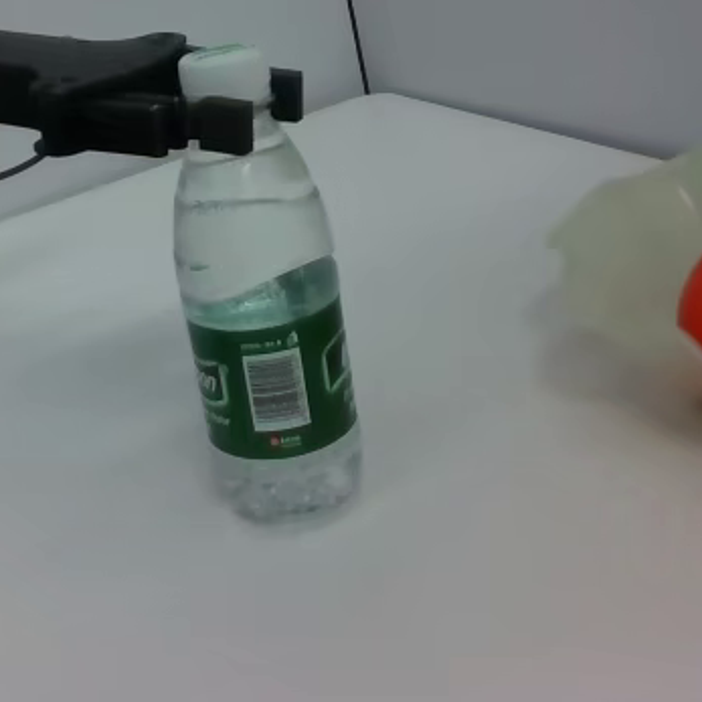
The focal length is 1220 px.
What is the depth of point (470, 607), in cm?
41.6
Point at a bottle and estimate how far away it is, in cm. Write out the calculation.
Location: (251, 231)
Edge pixels: (182, 294), (336, 271)
Apparent size = √((336 - 182)² + (294 - 271)²) = 156 px
Physical size ≈ 5.9 cm
Depth = focal length × physical size / apparent size = 1220 × 5.9 / 156 = 46.1 cm
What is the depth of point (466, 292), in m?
0.647
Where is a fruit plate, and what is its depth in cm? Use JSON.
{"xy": [632, 241], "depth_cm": 56.1}
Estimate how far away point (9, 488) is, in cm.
56.4
